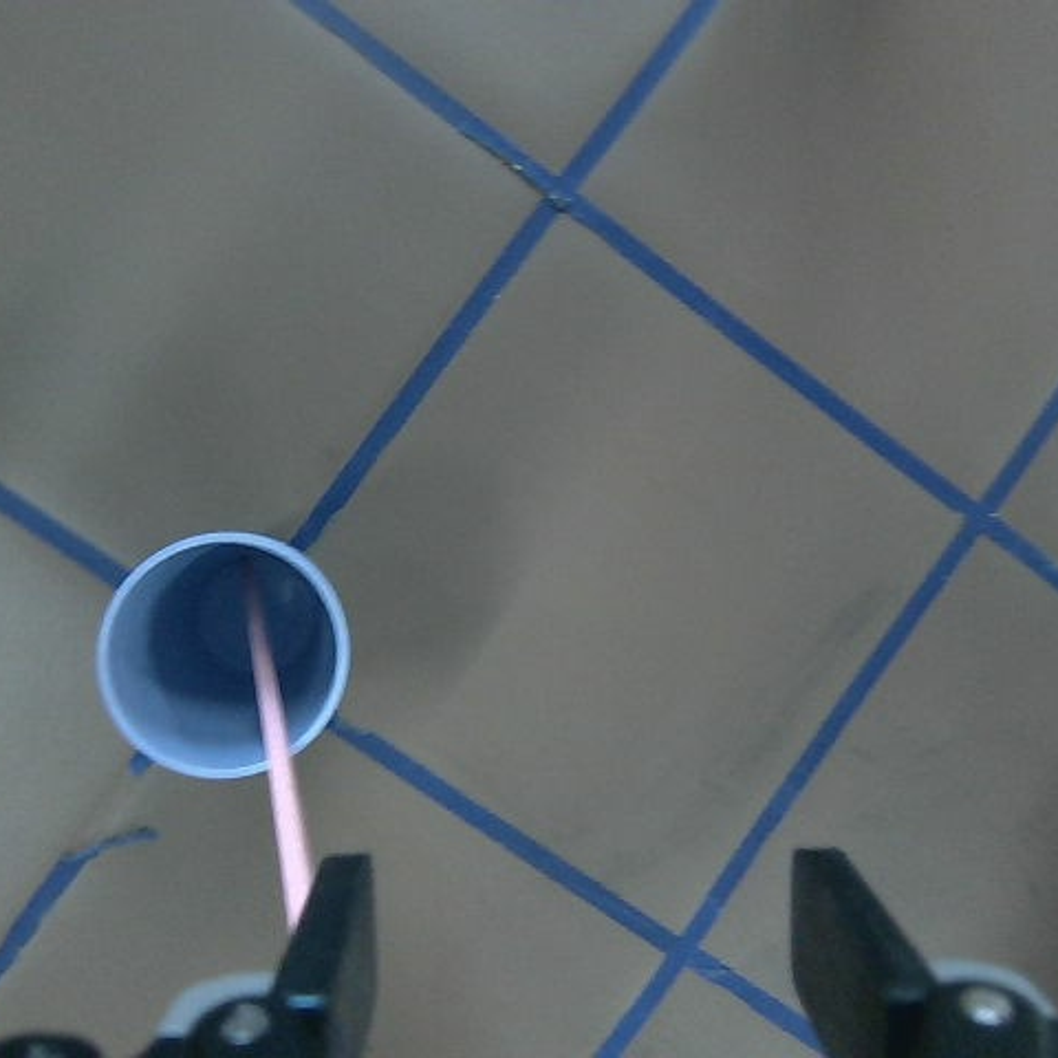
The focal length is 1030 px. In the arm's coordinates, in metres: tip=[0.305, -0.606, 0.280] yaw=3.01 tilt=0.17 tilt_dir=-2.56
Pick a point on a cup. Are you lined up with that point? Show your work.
Cup: at (175, 649)
Spot straight below the gripper: (450, 665)
Gap right in the image ≈ -0.109 m
Gap up in the image ≈ 0.015 m
Image right, in the arm's axes = (cos(yaw), sin(yaw)) = (cos(3.01), sin(3.01)) = (-0.991, 0.131)
Image up, in the arm's axes = (-sin(yaw), cos(yaw)) = (-0.131, -0.991)
Move = gap right × image right + gap up × image up = -0.109 × (-0.991, 0.131) + 0.015 × (-0.131, -0.991) = (0.106, -0.029) m
Target = tip + move = (0.305, -0.606) + (0.106, -0.029) = (0.411, -0.635) m
Distance to move = √(0.106² + (-0.029)²) = 0.110 m
Lined up (within 0.02 m)? 0.110 ≥ 0.02, so no
